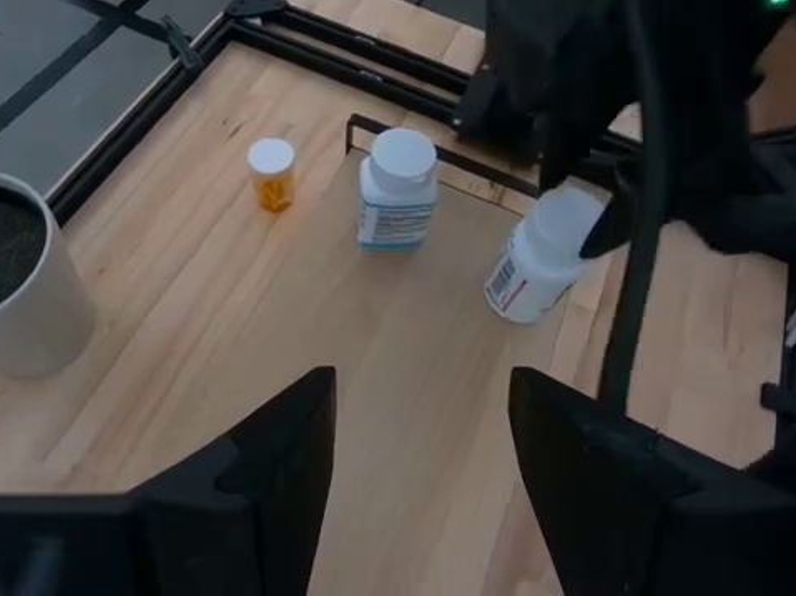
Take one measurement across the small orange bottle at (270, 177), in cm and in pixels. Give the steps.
True size ~ 7.4 cm
Edge pixels: (270, 138), (270, 211)
Size in the image = 211 - 138 = 73 px
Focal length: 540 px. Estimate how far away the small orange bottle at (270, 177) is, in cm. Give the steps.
Depth = focal length * true size / size in the image = 540 * 7.4 / 73 = 54.7 cm
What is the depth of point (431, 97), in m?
0.655
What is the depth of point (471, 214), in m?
0.410
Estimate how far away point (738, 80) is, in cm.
19.8
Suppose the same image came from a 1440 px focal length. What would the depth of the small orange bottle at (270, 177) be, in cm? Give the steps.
Depth = focal length * true size / size in the image = 1440 * 7.4 / 73 = 146.0 cm
